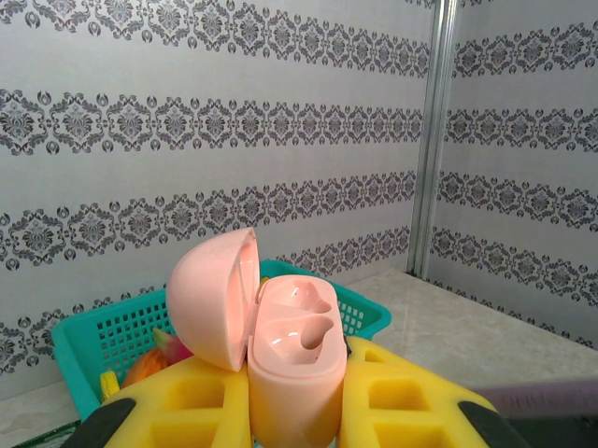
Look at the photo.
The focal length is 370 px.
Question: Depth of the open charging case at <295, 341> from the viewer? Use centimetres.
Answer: The depth is 8.4 cm.

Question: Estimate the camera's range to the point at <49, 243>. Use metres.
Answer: 0.451 m, roughly.

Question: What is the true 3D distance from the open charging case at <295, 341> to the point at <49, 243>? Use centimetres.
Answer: Approximately 47.6 cm.

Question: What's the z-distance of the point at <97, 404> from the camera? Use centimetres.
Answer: The camera is 31.7 cm from the point at <97, 404>.

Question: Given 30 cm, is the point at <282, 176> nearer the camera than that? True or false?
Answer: False

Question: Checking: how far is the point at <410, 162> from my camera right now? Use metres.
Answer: Roughly 0.842 m.

